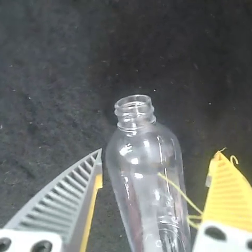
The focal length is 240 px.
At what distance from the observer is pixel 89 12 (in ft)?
0.401

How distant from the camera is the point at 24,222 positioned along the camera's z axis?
0.268 ft

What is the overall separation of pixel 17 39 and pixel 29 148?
0.224 ft

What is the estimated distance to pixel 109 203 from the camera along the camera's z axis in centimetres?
17.6

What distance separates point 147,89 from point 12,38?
78mm

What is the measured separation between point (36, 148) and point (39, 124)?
0.018 m

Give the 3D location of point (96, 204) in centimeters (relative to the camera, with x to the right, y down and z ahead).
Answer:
(-2.2, 5.8, 17.8)

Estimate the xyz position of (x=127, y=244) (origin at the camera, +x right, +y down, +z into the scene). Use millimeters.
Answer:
(2, 94, 192)

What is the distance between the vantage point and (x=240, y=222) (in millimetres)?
82

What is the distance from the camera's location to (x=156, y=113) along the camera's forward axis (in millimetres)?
145

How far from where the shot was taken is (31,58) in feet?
0.437

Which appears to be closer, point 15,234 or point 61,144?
point 15,234

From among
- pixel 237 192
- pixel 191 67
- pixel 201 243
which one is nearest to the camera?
pixel 201 243

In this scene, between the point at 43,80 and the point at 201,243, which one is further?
the point at 43,80

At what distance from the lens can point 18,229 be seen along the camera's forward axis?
3.10 inches

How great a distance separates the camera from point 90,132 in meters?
0.152

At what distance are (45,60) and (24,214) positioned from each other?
83 millimetres

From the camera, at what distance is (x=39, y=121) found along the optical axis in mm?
150

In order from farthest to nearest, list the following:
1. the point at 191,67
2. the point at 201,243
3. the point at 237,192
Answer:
the point at 191,67
the point at 237,192
the point at 201,243

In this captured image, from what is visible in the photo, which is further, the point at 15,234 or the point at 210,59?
the point at 210,59

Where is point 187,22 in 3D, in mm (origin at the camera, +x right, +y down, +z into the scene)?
(32, -54, 123)

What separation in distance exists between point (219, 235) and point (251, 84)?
3.69 inches

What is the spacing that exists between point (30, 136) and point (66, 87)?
4.2 centimetres
